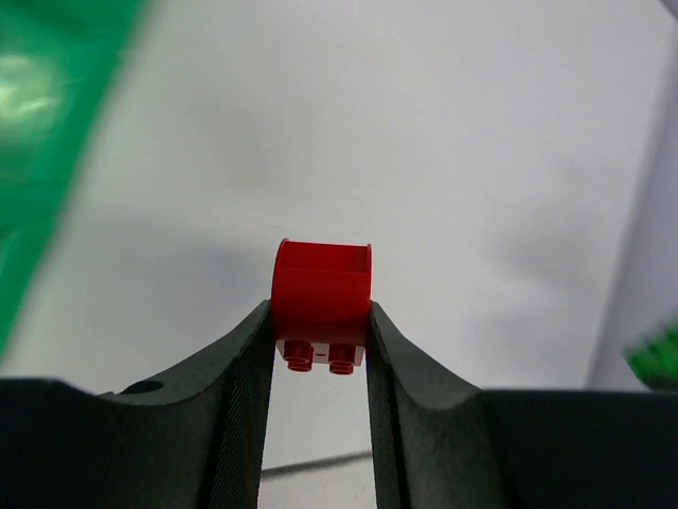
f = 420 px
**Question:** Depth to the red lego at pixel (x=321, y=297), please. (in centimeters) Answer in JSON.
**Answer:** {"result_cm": 12.9}

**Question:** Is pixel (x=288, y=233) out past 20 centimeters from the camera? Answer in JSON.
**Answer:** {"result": true}

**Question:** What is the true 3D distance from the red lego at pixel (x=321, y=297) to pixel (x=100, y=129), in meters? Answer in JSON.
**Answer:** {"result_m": 0.243}

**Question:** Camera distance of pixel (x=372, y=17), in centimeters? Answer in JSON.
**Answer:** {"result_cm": 38.0}

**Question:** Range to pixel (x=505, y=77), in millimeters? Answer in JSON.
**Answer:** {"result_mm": 488}

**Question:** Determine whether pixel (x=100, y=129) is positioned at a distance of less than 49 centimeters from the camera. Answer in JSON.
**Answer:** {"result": true}

